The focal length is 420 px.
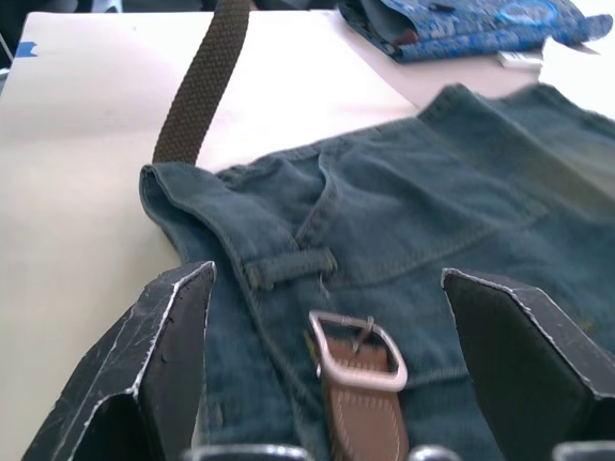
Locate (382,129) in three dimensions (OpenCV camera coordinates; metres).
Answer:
(0.066, -0.088, 0.370)

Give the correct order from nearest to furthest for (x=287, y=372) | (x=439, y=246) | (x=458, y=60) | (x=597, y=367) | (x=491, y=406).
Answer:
(x=597, y=367), (x=491, y=406), (x=287, y=372), (x=439, y=246), (x=458, y=60)

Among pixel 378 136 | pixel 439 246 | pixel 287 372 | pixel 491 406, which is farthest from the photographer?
pixel 378 136

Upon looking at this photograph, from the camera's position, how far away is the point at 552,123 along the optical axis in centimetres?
41.4

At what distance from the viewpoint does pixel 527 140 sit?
362 mm

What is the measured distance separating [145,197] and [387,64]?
1.214 feet

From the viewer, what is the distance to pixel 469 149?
35.8 centimetres

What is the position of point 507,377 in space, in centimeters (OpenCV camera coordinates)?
(3.7, 2.7, 7.7)

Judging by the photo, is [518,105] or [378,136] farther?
[518,105]

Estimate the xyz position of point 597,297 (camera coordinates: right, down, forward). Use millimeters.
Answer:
(166, 39, 240)

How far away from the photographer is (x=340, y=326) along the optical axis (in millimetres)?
197

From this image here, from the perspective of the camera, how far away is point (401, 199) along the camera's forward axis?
0.297 meters

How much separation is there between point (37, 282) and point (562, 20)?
696 mm

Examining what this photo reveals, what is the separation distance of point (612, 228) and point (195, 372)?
0.998ft

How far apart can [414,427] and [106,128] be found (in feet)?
1.061

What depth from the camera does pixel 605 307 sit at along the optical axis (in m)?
0.235

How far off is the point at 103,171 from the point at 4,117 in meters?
0.127

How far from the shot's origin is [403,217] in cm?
28.2

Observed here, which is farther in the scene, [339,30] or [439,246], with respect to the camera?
[339,30]

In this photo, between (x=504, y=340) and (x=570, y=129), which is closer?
(x=504, y=340)

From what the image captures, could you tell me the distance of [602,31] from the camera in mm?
612

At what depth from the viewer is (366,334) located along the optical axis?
194mm

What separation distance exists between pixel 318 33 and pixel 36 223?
0.440 meters
